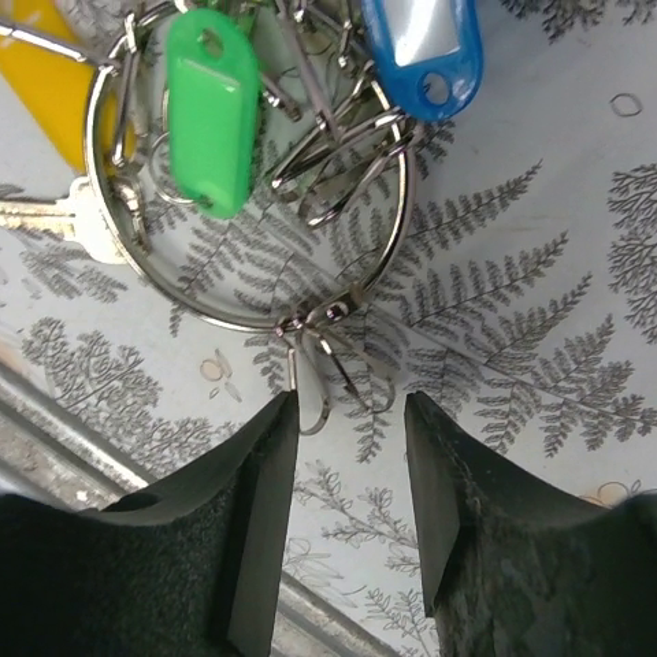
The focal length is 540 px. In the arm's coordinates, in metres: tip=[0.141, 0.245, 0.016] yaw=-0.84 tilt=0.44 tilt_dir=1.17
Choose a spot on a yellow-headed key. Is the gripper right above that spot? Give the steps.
Yellow-headed key: at (47, 81)
Going straight down, the gripper lands at: (360, 381)
Error right in the picture ≈ -0.077 m
Error up in the picture ≈ 0.081 m
Picture right, in the arm's axes = (cos(yaw), sin(yaw)) = (cos(-0.84), sin(-0.84)) = (0.667, -0.745)
Picture up, in the arm's axes = (-sin(yaw), cos(yaw)) = (0.745, 0.667)
Move = error right × picture right + error up × picture up = -0.077 × (0.667, -0.745) + 0.081 × (0.745, 0.667) = (0.009, 0.111) m
New position = tip + move = (0.141, 0.245) + (0.009, 0.111) = (0.150, 0.356) m
Length of the move = √(0.009² + 0.111²) = 0.111 m
Lined up (within 0.02 m)? 0.111 ≥ 0.02, so no
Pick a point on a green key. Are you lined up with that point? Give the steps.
Green key: at (211, 58)
Going straight down, the gripper lands at: (360, 381)
Error right in the picture ≈ -0.029 m
Error up in the picture ≈ 0.086 m
Picture right, in the arm's axes = (cos(yaw), sin(yaw)) = (cos(-0.84), sin(-0.84)) = (0.667, -0.745)
Picture up, in the arm's axes = (-sin(yaw), cos(yaw)) = (0.745, 0.667)
Move = error right × picture right + error up × picture up = -0.029 × (0.667, -0.745) + 0.086 × (0.745, 0.667) = (0.045, 0.079) m
New position = tip + move = (0.141, 0.245) + (0.045, 0.079) = (0.186, 0.324) m
Length of the move = √(0.045² + 0.079²) = 0.091 m
Lined up (within 0.02 m)? 0.091 ≥ 0.02, so no
